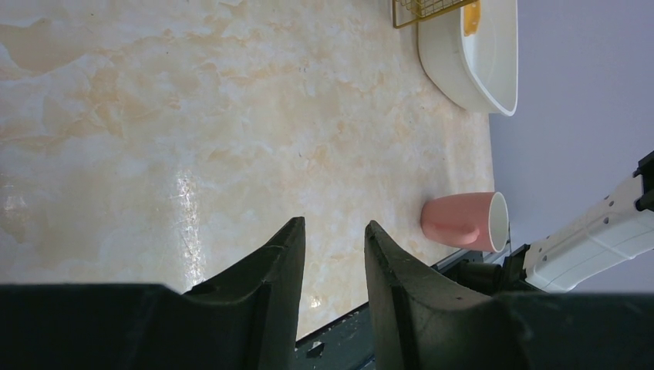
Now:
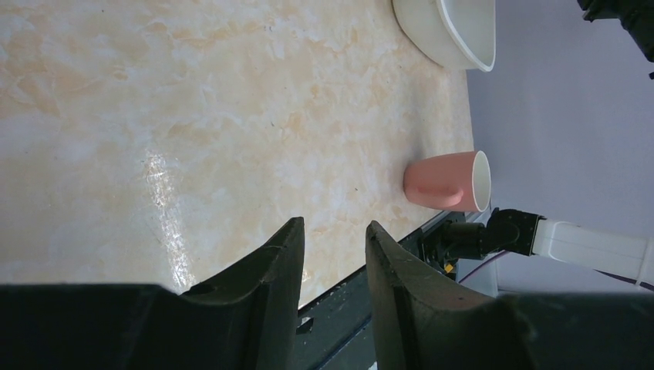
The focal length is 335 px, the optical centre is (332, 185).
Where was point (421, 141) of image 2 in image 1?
[440, 179]
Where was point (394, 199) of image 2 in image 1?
[411, 233]
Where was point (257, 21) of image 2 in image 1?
[294, 64]
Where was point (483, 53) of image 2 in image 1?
[505, 99]
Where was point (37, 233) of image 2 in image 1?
[93, 236]
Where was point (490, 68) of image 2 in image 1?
[511, 113]
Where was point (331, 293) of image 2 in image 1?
[343, 320]
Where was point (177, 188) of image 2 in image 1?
[211, 206]
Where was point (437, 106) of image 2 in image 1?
[458, 147]
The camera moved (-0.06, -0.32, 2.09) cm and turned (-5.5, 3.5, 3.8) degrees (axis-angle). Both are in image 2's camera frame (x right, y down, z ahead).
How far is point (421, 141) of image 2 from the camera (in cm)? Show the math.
In image 1: (440, 179)
Lens distortion: small
Without the rotation = (440, 179) rotated by (5.5, -3.5, -3.8) degrees = (417, 141)
Disparity in x = 417 - 421 = -4 px, too small to triangulate
Estimated depth ≈ 54.3 cm
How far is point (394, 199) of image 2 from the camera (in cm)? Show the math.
In image 1: (411, 233)
Lens distortion: small
Without the rotation = (411, 233) rotated by (5.5, -3.5, -3.8) degrees = (391, 196)
Disparity in x = 391 - 394 = -3 px, too small to triangulate
Estimated depth ≈ 46.7 cm
